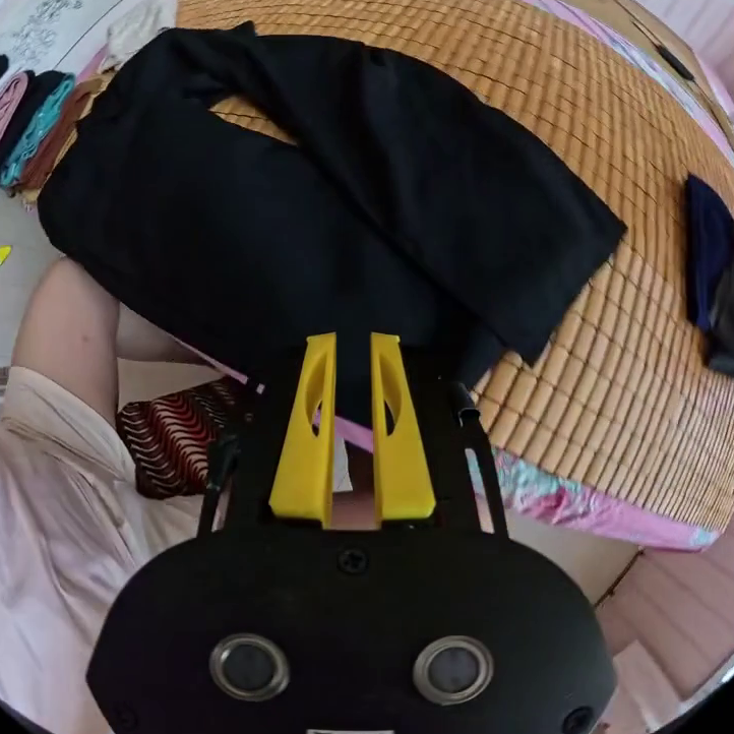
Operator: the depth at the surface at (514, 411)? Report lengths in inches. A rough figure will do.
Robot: 11 in
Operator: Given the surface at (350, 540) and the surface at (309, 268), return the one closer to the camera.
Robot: The surface at (350, 540)
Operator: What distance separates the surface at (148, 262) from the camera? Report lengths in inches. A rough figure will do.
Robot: 11 in
